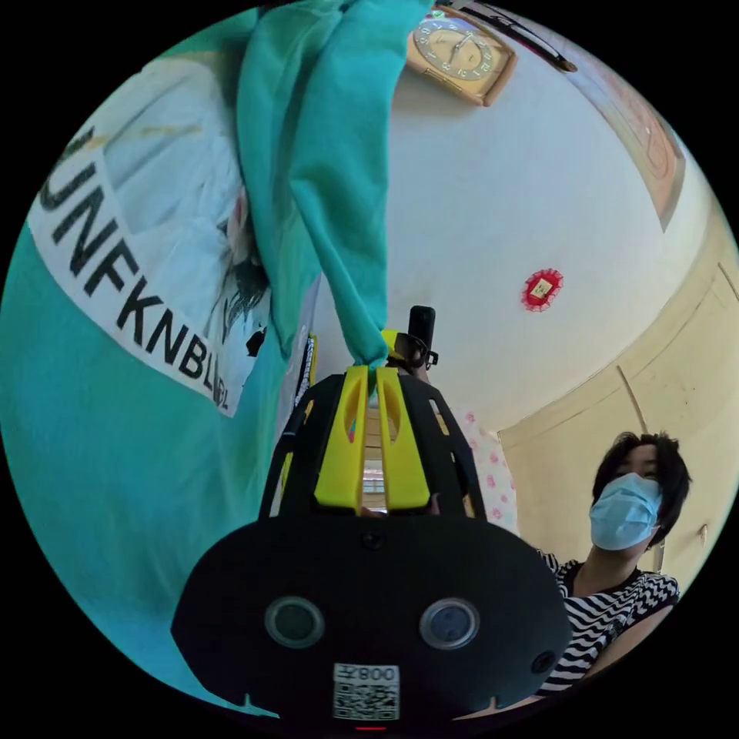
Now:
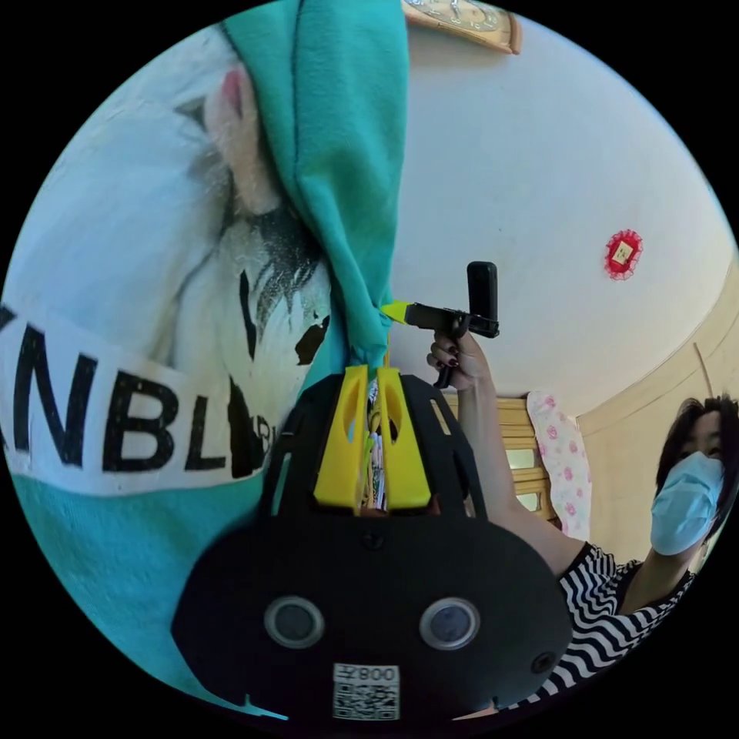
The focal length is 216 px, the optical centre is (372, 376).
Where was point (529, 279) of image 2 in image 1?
[450, 308]
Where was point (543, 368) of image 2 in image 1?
[463, 387]
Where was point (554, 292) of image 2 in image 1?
[473, 321]
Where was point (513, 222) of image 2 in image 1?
[440, 259]
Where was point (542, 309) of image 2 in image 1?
[461, 334]
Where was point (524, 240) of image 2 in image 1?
[448, 275]
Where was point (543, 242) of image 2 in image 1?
[465, 277]
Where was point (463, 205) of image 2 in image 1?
[397, 241]
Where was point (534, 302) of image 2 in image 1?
[454, 328]
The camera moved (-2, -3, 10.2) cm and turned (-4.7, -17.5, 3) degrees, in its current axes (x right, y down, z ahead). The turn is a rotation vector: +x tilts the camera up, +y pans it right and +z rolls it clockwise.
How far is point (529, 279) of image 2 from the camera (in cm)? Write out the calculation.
In image 1: (450, 308)
Lens distortion: too large to triangulate
Estimated depth: about 76.7 cm
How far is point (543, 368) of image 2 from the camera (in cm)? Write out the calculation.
In image 1: (463, 387)
Lens distortion: too large to triangulate
Estimated depth: about 134.5 cm
